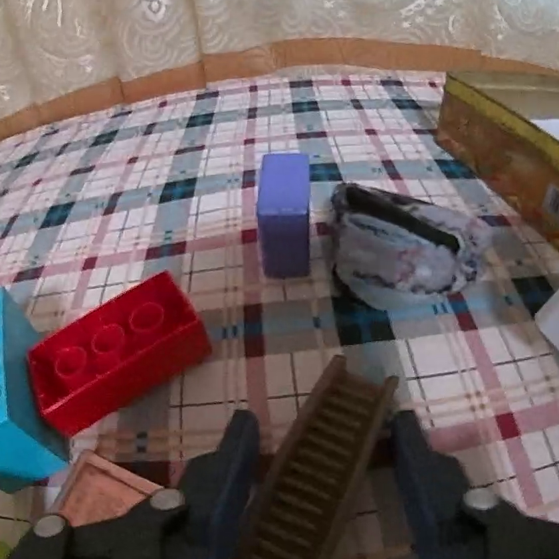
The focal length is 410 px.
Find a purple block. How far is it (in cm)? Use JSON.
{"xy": [284, 213], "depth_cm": 14.0}
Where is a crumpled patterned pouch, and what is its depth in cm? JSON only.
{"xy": [405, 256], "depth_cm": 14.1}
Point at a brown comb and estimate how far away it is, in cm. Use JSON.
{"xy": [309, 505], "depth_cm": 9.6}
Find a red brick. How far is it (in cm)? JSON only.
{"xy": [119, 352], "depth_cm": 12.3}
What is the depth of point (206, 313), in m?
0.16
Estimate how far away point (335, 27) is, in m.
0.32
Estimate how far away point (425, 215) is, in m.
0.15
